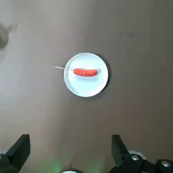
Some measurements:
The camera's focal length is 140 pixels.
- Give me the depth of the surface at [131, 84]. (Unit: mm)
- Around 608 millimeters.
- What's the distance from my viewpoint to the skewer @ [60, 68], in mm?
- Around 594 millimeters.
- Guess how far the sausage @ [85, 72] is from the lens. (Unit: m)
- Around 0.570 meters.
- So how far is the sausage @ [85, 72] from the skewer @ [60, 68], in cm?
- Around 11.2 centimeters.
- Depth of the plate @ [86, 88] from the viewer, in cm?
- Around 60.7 centimeters.
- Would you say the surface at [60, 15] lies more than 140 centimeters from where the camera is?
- No.
